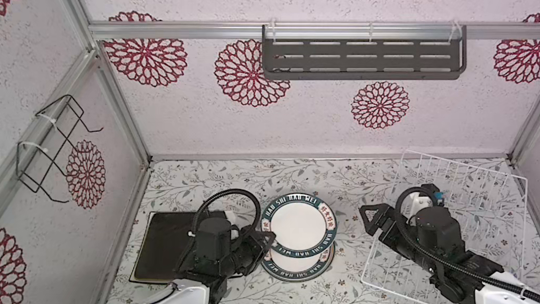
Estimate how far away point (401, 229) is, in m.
0.64
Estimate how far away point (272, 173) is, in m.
1.20
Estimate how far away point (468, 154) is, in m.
1.28
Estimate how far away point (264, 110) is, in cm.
115.3
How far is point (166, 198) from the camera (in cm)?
113.2
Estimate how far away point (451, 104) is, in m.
1.15
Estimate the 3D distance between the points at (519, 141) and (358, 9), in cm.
67.3
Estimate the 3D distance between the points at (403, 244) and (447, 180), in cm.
53.6
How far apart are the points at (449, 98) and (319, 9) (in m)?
0.46
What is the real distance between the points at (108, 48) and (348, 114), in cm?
65.9
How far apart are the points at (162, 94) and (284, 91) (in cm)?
33.9
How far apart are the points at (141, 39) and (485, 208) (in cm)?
100.7
